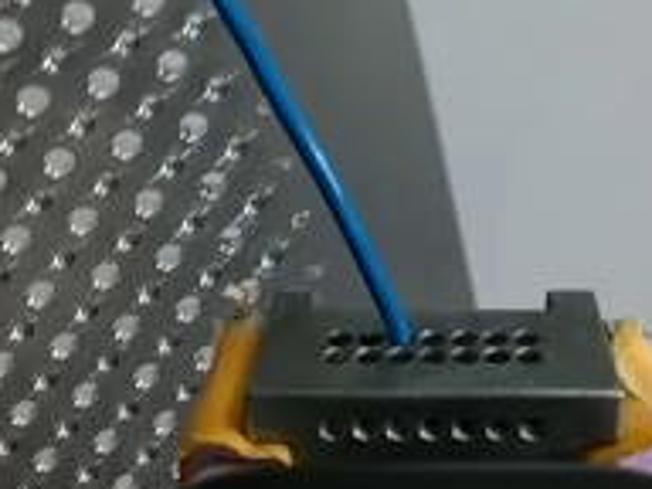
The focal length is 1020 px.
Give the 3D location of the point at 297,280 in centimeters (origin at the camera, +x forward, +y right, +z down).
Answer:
(33.7, -0.9, 1.2)

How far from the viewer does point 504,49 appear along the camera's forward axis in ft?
3.257

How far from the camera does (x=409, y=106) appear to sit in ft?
1.035

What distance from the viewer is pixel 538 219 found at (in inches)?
43.29

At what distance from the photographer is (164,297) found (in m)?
0.333

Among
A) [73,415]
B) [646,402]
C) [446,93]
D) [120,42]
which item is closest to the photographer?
[646,402]

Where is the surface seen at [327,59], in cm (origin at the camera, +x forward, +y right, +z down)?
(30.5, 0.1, -5.5)

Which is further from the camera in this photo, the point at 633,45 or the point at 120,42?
the point at 633,45

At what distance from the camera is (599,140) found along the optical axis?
3.502 feet

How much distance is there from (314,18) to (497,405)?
0.683 ft

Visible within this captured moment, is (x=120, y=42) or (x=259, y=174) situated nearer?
(x=120, y=42)

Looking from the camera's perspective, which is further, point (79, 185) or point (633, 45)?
point (633, 45)

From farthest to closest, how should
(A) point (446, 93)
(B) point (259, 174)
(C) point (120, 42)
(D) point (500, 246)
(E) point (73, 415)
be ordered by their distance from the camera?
(D) point (500, 246) → (A) point (446, 93) → (E) point (73, 415) → (B) point (259, 174) → (C) point (120, 42)

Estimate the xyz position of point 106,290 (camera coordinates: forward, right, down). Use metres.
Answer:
(0.328, -0.068, 0.014)

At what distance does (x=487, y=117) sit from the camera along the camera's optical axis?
3.376 ft

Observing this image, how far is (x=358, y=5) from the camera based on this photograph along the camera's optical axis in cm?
29.9

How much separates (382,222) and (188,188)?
2.47 inches

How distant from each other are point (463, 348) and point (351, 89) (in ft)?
0.664

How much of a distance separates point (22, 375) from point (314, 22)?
0.146m

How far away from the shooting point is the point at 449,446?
4.38 inches

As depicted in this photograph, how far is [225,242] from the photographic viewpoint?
0.327 meters

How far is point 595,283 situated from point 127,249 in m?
0.910

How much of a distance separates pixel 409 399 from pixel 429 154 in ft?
0.721
